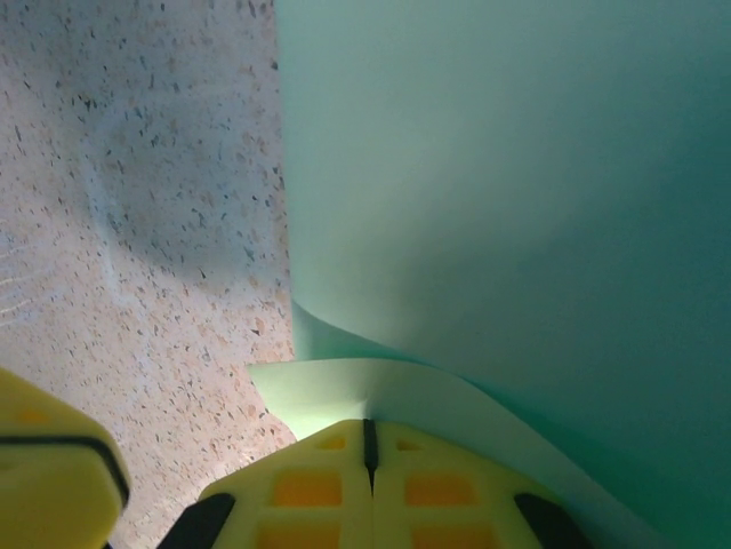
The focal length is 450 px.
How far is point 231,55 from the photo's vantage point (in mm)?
82

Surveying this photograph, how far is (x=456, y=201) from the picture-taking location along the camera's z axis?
6.4cm

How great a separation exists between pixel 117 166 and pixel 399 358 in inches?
3.84

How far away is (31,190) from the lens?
0.563 feet

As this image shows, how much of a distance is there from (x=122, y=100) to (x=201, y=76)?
35 mm

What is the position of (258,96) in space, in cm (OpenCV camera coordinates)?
(-2.0, -3.3, 8.1)

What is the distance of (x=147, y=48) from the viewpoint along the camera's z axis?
0.096 metres

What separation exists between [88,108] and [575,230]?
12.8 centimetres

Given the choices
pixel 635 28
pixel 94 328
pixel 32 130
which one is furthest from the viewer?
pixel 94 328

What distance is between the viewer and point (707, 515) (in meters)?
0.057

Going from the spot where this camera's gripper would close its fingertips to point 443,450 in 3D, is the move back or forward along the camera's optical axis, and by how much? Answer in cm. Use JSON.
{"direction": "back", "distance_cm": 1.8}

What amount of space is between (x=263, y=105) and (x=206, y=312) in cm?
6.1

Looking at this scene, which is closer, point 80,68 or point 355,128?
point 355,128

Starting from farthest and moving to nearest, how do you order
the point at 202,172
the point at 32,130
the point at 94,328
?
the point at 94,328 → the point at 32,130 → the point at 202,172

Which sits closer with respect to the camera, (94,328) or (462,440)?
(462,440)

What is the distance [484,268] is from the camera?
0.213ft

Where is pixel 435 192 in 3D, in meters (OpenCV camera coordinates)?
(0.010, -0.013, 0.066)

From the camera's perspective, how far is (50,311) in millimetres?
212

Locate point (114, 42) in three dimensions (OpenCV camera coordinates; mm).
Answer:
(-59, -55, 103)

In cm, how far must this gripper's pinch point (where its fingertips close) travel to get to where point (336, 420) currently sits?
1.1

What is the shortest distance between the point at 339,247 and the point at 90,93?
89mm

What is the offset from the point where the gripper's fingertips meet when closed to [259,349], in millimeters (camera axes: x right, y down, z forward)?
(-28, -17, 17)

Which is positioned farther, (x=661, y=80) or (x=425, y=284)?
(x=425, y=284)

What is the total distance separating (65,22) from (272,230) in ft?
0.272

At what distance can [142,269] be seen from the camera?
0.443ft

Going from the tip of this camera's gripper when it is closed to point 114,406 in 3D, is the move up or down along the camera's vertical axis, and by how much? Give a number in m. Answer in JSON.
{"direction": "down", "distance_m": 0.023}

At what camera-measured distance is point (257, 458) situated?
13.2cm
